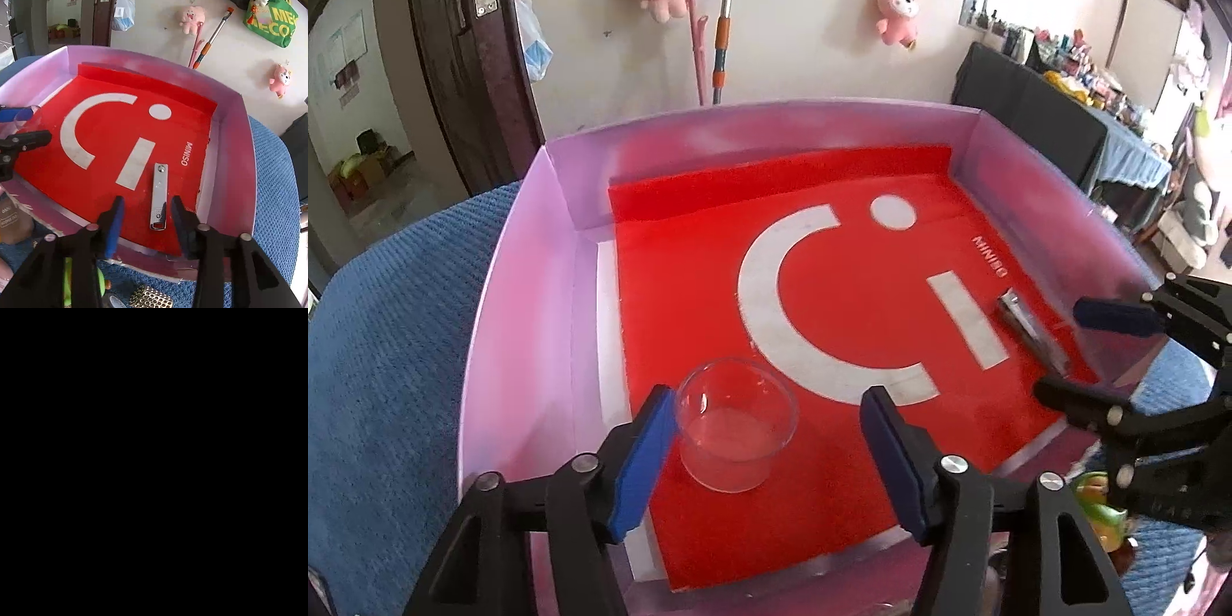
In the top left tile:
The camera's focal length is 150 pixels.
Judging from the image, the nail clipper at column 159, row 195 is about six centimetres long.
